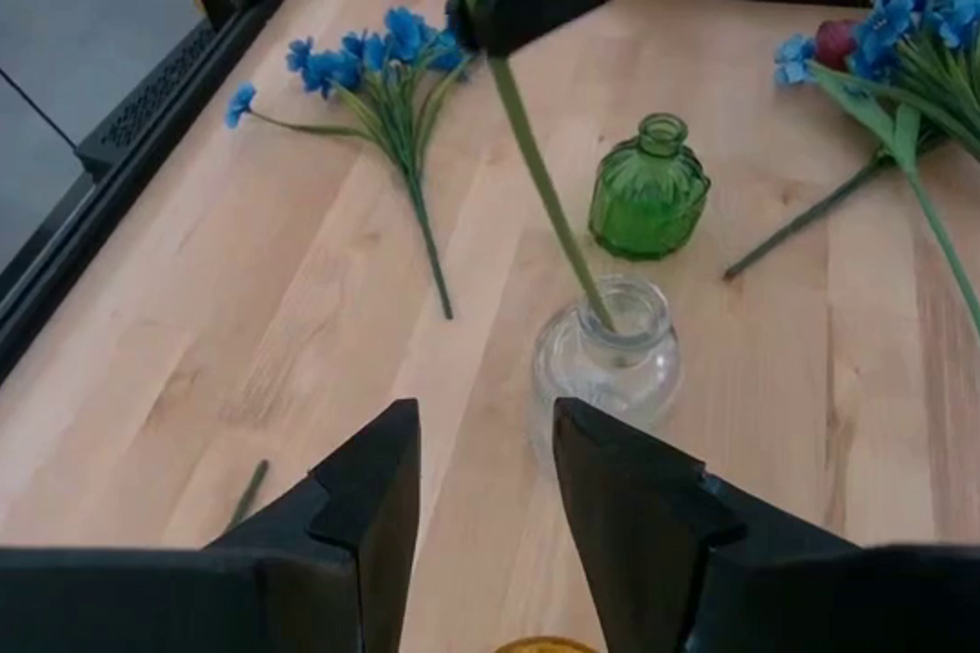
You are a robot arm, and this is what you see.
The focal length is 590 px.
Sideways, where's the stem seen at (911,173) compared to the fingertips? No need to be exact. Spell it out. Answer: right: twenty-nine centimetres
For a student exercise: find the displacement, in the gripper frame, from the fingertips to the flower seen at (795,51). No need to be exact. Spell it out. Answer: right: twenty-three centimetres / up: ten centimetres / forward: thirty-three centimetres
How far into the scene is the stem seen at (911,173), counting from the camera? No need to be exact. Spell it out. Answer: thirty-seven centimetres
